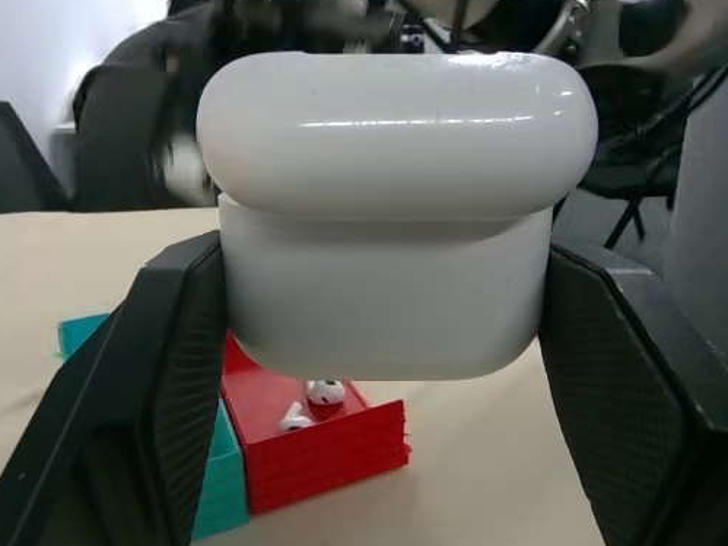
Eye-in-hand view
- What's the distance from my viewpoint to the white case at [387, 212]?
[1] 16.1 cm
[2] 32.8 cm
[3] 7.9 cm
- 3
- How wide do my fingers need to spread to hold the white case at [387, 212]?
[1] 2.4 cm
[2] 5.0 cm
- 2
